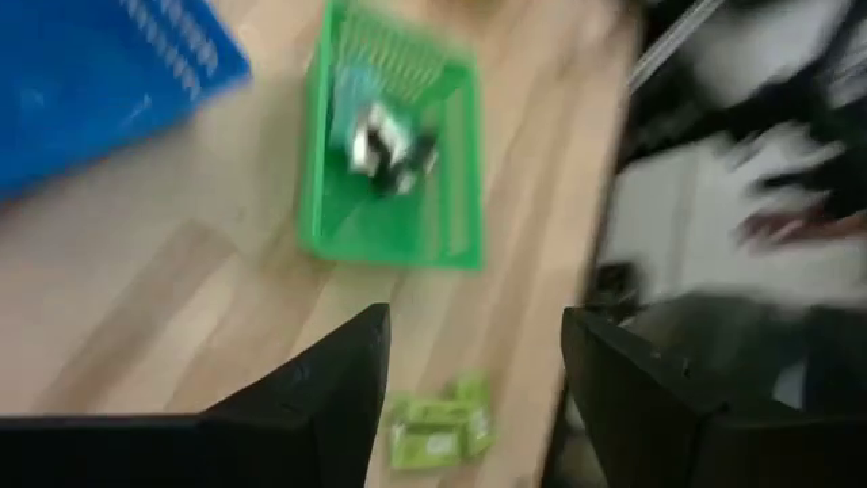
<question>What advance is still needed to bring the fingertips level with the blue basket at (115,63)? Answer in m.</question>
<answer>roughly 0.142 m</answer>
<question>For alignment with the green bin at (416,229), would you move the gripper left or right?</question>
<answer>left</answer>
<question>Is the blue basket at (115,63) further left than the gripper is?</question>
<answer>yes</answer>
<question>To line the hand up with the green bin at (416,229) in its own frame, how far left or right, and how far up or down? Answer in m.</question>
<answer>0.026 m to the left and 0.039 m down</answer>
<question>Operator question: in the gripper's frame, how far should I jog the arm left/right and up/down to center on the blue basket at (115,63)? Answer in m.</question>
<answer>0.174 m to the left and 0.069 m up</answer>
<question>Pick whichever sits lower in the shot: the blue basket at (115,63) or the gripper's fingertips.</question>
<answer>the gripper's fingertips</answer>
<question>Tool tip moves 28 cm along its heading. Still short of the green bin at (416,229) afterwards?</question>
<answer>no</answer>
